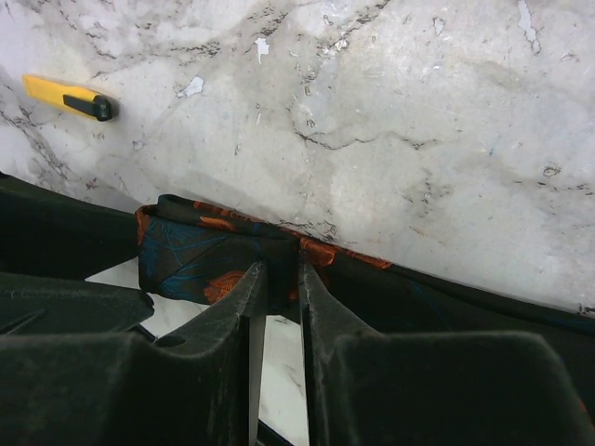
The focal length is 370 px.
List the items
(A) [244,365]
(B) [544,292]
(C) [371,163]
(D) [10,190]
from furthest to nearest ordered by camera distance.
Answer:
1. (D) [10,190]
2. (C) [371,163]
3. (B) [544,292]
4. (A) [244,365]

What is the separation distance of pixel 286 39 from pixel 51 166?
0.21m

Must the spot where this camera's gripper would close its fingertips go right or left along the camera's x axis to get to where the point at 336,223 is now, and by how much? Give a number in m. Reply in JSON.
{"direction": "right", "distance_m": 0.020}

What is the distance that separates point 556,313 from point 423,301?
0.04 m

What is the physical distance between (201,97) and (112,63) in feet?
0.23

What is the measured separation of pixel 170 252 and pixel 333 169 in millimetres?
74

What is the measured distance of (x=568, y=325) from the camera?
0.10 m

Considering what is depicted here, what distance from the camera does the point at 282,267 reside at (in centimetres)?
14.7

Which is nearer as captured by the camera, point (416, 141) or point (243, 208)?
point (416, 141)

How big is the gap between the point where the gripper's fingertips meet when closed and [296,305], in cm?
1.6

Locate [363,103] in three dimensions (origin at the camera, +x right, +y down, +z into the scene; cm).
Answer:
(2.2, -4.3, 12.8)

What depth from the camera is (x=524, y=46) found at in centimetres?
10.1

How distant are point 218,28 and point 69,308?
0.13m

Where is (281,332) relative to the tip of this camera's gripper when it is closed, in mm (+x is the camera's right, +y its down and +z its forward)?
(-3, 30, 22)

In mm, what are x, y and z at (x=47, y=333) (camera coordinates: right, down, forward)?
(-93, 39, 132)

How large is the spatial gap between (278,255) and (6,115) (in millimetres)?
268

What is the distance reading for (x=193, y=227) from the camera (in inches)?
5.85

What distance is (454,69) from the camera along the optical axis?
11.1 centimetres

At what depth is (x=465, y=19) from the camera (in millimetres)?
107

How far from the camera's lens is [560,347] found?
0.345 ft

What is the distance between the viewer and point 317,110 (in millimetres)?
138

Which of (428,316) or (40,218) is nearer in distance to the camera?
(428,316)

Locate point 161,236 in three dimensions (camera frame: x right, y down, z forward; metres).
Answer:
(-0.058, 0.004, 0.151)

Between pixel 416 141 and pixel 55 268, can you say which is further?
pixel 55 268

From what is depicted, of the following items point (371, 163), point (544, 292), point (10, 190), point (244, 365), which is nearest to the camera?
point (244, 365)

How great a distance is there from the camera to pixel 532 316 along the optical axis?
0.11 meters

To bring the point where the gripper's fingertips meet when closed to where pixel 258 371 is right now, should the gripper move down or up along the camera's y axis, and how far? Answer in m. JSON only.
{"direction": "down", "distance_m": 0.027}
